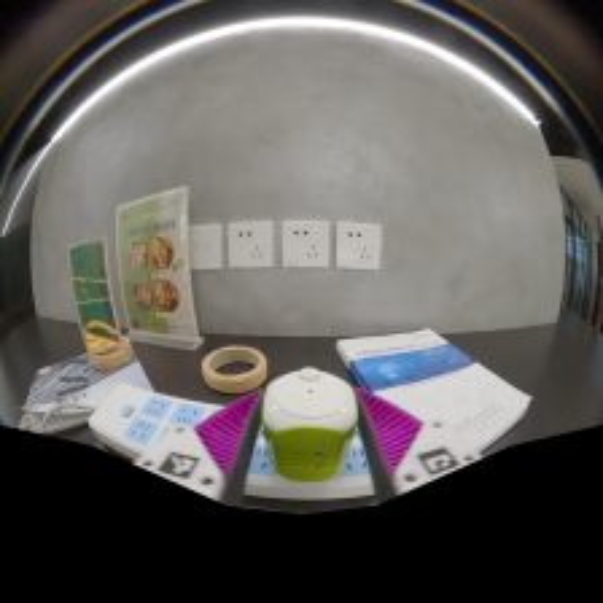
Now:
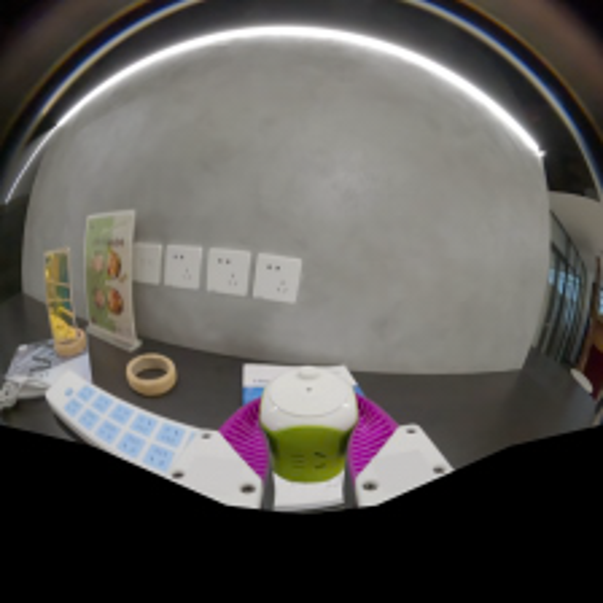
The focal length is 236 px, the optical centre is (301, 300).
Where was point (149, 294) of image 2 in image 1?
[210, 282]
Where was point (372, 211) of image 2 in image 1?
[433, 176]
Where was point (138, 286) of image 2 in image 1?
[196, 274]
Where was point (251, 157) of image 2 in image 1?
[312, 129]
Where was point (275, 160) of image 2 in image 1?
[338, 131]
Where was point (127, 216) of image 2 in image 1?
[178, 194]
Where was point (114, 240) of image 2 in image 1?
[161, 224]
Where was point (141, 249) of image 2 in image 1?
[195, 231]
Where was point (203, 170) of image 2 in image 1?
[261, 143]
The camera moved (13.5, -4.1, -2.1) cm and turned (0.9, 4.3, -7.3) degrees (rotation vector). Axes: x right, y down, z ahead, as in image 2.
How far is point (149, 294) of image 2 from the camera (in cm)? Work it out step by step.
Same point in image 1: (210, 282)
Lens distortion: too large to triangulate
Depth by eye ~ 45.7 cm
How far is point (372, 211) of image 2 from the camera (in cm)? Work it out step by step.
Same point in image 1: (433, 176)
Lens distortion: too large to triangulate
Depth by eye ~ 43.2 cm
